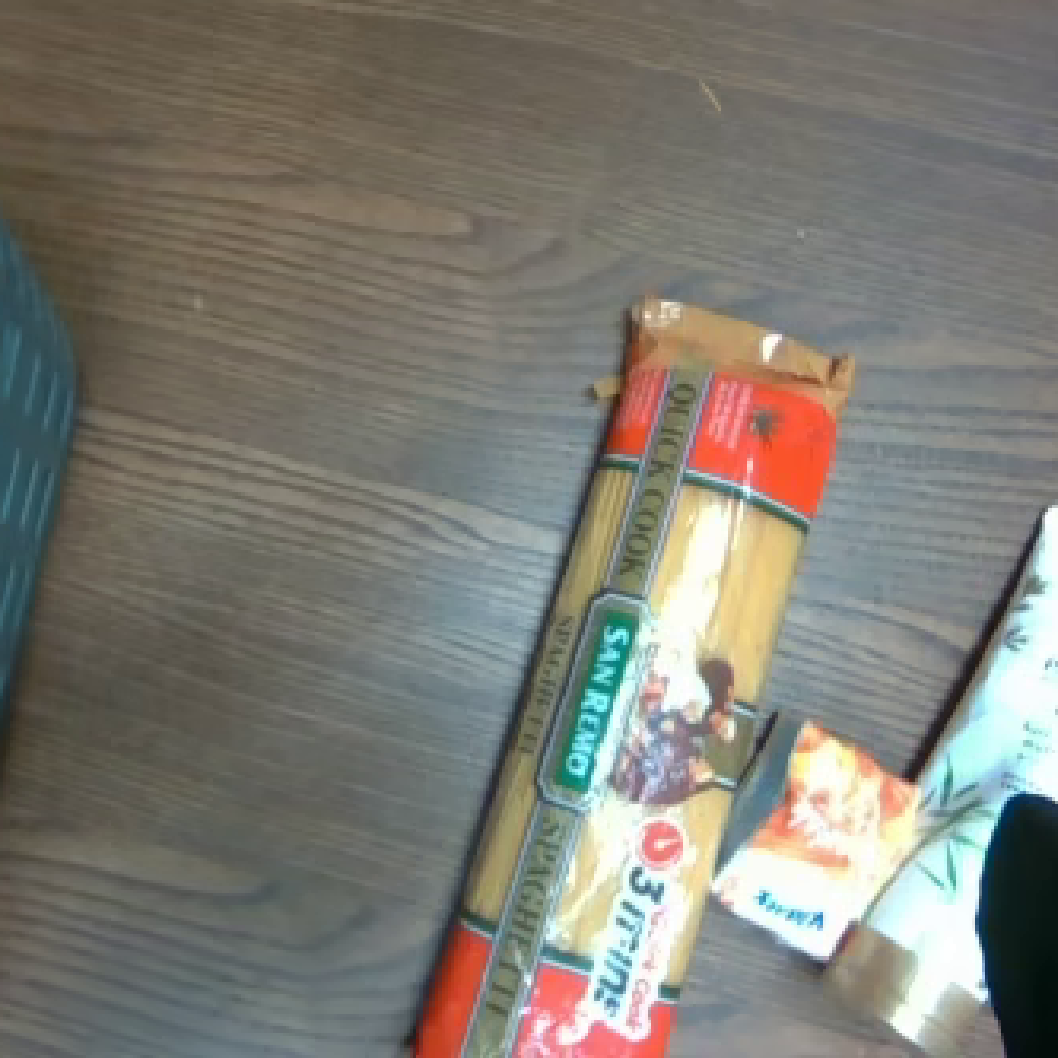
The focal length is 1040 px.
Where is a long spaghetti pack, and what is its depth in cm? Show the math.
Pixel: (630, 745)
Endpoints: (533, 674), (755, 742)
Size in the image = sqrt((755 - 533)^2 + (742 - 674)^2) = 232 px
Actual size: about 8.5 cm
Distance = focal length * actual size / size in the image = 1040 * 8.5 / 232 = 38.1 cm
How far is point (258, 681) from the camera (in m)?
0.41
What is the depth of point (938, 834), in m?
0.37
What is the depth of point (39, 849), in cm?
39.8
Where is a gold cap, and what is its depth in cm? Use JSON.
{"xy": [878, 980], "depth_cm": 35.2}
